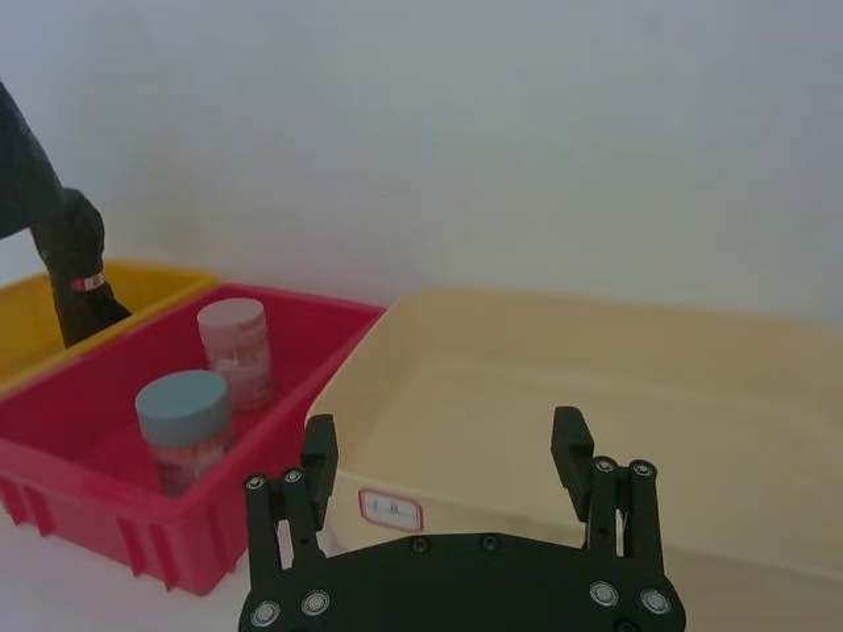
Operator: How big is the pale pink-lidded jar at pixel x=232, y=323 along its longest side?
A: 160 millimeters
B: 291 millimeters
C: 49 millimeters
D: 88 millimeters
Robot: D: 88 millimeters
Operator: what is distance of the pale pink-lidded jar at pixel x=232, y=323 to the camera
A: 378 millimeters
B: 773 millimeters
Robot: A: 378 millimeters
Operator: Is the pale pink-lidded jar at pixel x=232, y=323's width bigger than 30 millimeters?
A: No
B: Yes
Robot: B: Yes
